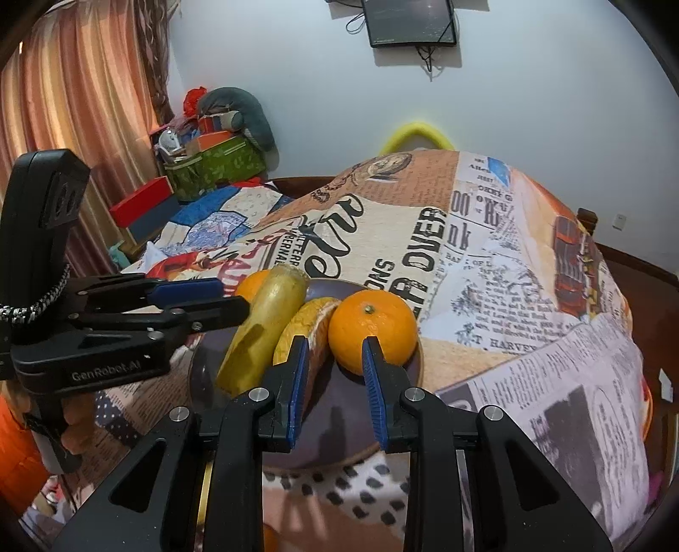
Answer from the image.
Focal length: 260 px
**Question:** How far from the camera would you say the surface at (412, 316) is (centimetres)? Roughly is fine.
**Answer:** It's 18 centimetres away.

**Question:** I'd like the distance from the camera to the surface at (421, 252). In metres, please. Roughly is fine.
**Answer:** It's 0.31 metres away.

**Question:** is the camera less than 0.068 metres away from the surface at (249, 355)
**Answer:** no

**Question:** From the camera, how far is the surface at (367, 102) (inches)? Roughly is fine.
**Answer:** About 43 inches from the camera.

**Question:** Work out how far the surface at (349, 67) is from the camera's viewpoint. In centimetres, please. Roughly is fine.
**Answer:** The surface at (349, 67) sits about 99 centimetres away.

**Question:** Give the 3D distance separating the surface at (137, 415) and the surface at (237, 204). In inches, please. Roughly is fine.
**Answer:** About 33 inches, straight-line.

